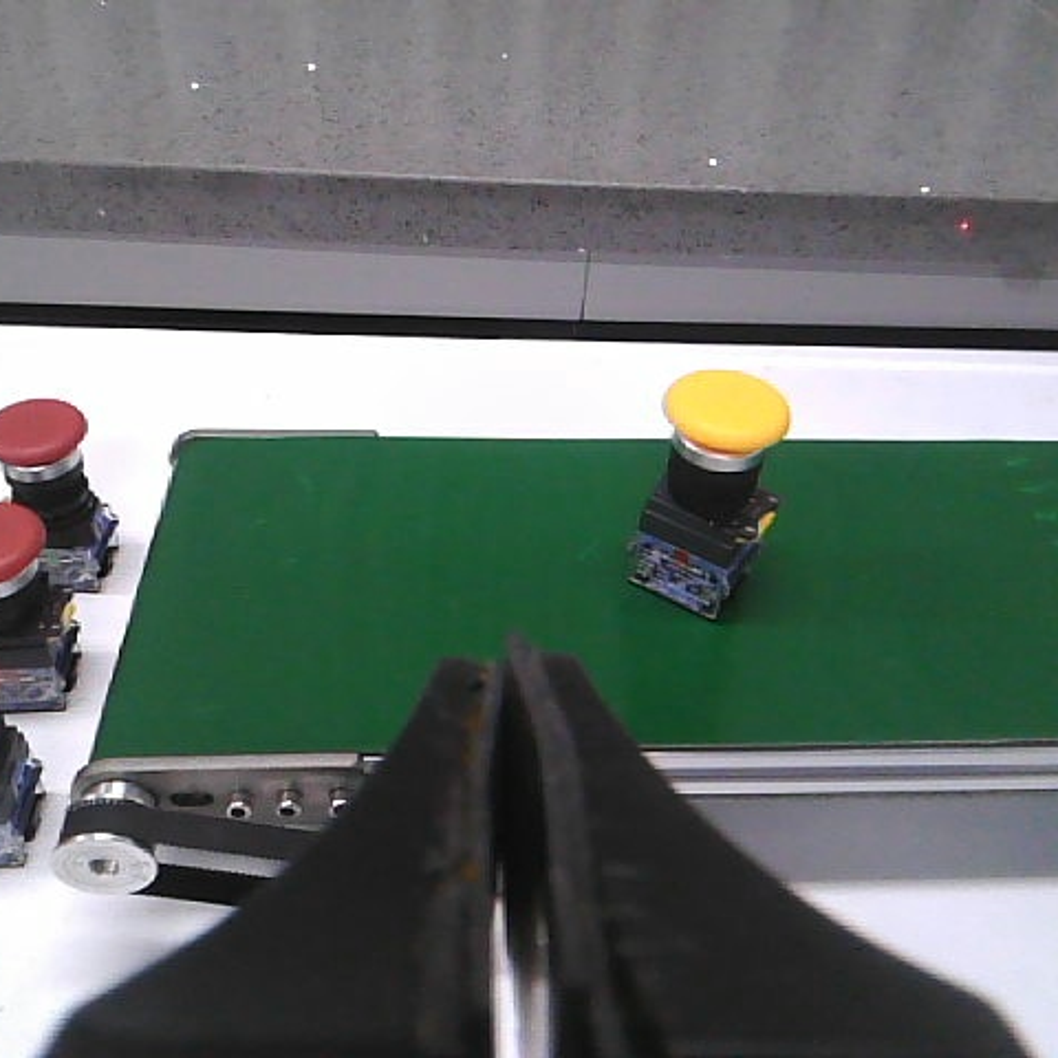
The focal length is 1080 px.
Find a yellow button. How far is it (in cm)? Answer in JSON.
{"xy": [732, 413], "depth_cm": 31.1}
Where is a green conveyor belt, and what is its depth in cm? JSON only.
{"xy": [944, 589], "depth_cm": 37.2}
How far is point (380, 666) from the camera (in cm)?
33.5
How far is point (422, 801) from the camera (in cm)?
8.4
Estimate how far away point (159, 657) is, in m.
0.335
